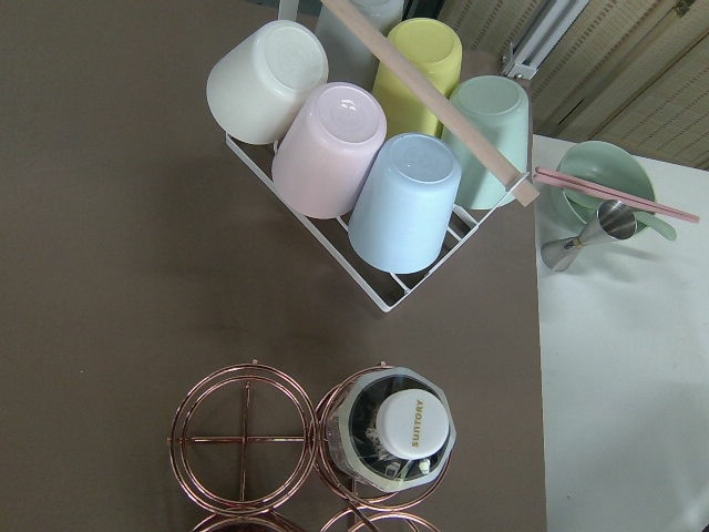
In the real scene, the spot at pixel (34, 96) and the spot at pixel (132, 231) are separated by sixteen centimetres, point to point.
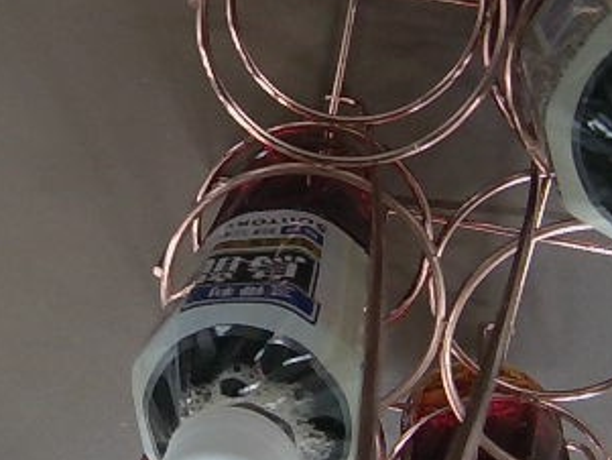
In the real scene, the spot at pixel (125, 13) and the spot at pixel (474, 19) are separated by fourteen centimetres, point to point.
